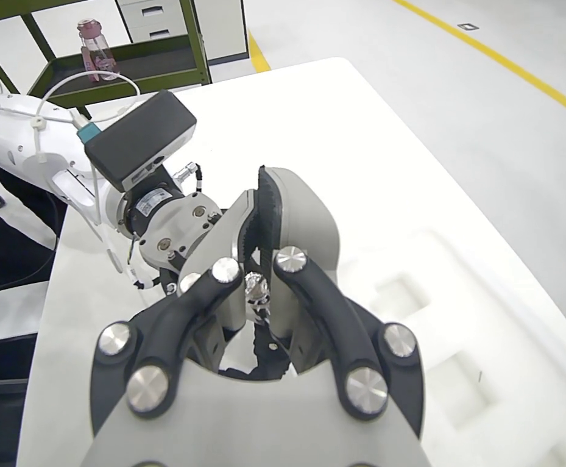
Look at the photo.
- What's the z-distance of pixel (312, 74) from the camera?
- about 60.3 cm
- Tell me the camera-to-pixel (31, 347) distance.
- about 58.4 cm
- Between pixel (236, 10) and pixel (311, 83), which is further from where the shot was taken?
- pixel (236, 10)
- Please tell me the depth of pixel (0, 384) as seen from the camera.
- about 59.3 cm
